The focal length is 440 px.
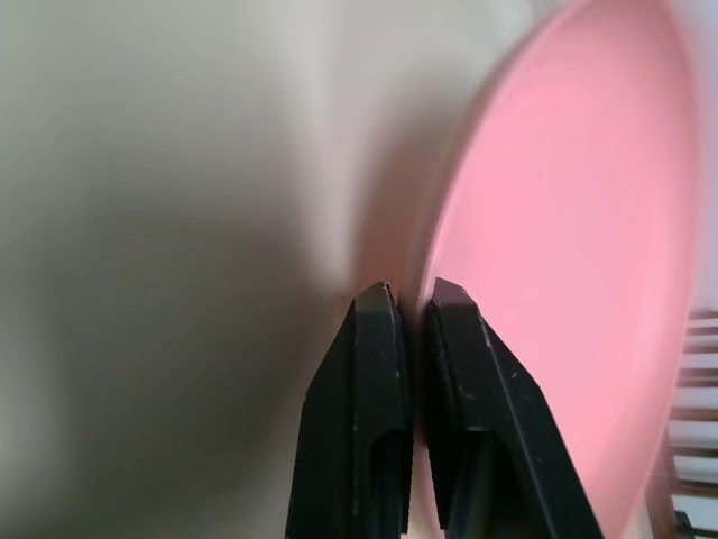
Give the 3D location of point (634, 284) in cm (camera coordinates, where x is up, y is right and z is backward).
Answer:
(-0.7, 12.8, -19.9)

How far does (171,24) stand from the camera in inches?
3.52

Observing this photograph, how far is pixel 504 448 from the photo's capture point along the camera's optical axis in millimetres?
60

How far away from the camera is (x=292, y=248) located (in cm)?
10.7

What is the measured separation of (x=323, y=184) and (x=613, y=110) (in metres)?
0.10

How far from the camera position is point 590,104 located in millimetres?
139

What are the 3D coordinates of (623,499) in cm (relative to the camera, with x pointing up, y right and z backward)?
(-9.8, 11.5, -18.6)

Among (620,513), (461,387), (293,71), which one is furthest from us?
(620,513)

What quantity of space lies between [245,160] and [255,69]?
0.082 feet

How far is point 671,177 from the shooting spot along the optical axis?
0.620ft

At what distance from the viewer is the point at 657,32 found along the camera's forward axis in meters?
0.14

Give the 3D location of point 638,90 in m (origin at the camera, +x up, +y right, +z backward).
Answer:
(0.061, 0.098, -0.150)

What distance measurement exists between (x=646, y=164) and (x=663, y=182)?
0.067 feet

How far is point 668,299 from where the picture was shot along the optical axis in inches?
8.33

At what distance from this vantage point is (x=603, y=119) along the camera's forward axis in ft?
0.48

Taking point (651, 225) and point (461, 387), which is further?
point (651, 225)

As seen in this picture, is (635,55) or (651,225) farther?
(651,225)

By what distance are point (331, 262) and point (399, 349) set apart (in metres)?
0.05

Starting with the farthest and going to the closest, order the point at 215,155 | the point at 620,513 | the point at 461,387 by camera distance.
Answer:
the point at 620,513, the point at 215,155, the point at 461,387

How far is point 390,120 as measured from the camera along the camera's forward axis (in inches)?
5.77

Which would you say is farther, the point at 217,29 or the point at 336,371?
the point at 217,29
